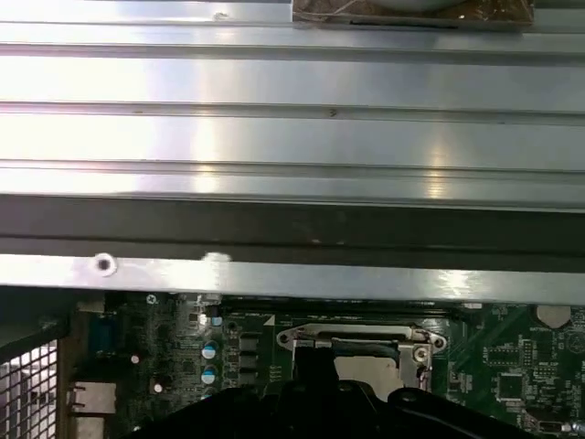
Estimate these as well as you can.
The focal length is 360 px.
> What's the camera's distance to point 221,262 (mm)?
72
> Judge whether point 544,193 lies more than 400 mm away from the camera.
No.
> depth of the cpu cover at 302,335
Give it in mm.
219
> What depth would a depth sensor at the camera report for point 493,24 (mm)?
242
